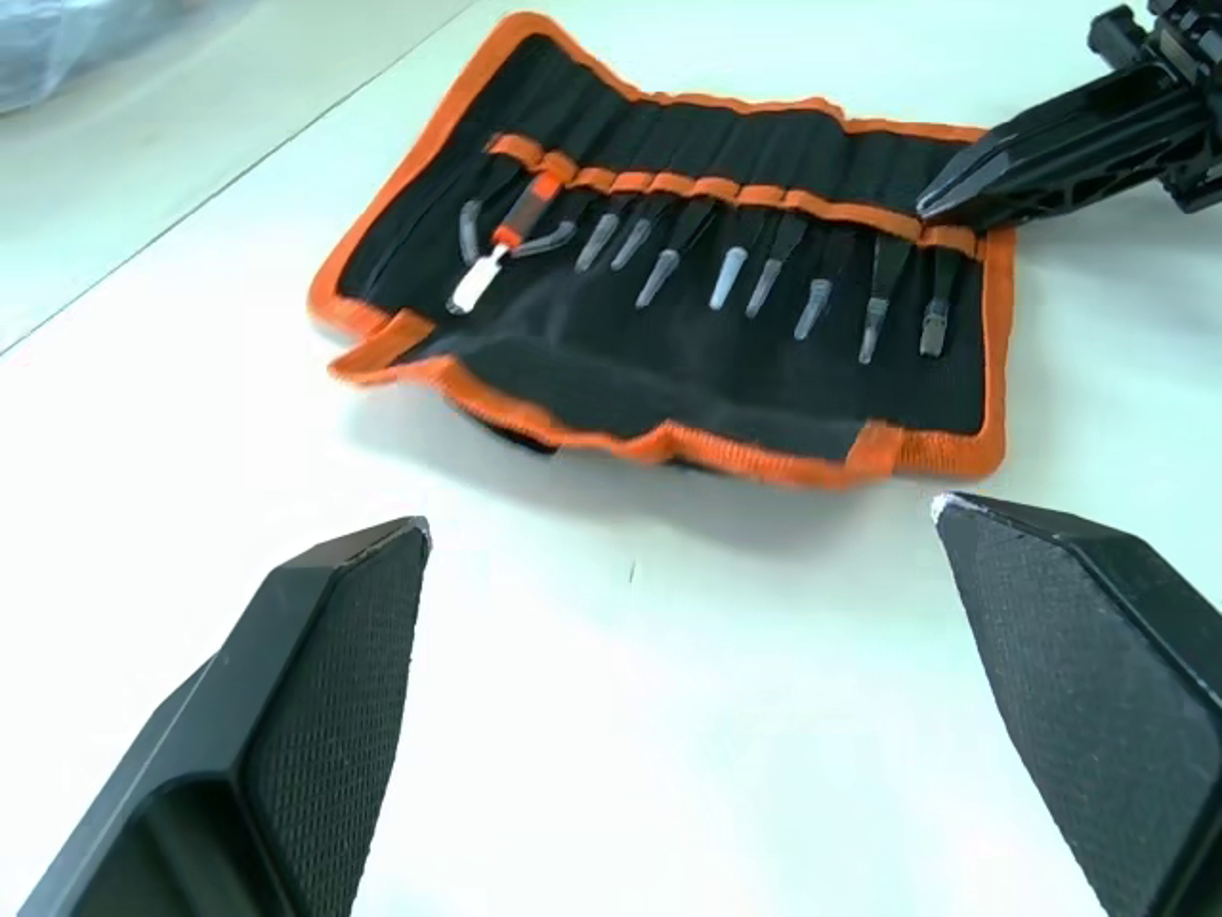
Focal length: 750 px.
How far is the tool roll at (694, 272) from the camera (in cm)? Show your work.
Physical size ≈ 20.5 cm
Opposite edges: (383, 191), (1005, 354)
Size in pixels = √((1005 - 383)² + (354 - 191)²) = 643 px
Distance = focal length × physical size / size in pixels = 750 × 20.5 / 643 = 23.9 cm
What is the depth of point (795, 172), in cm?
25.9
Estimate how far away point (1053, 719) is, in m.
0.076
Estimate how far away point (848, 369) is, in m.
0.207
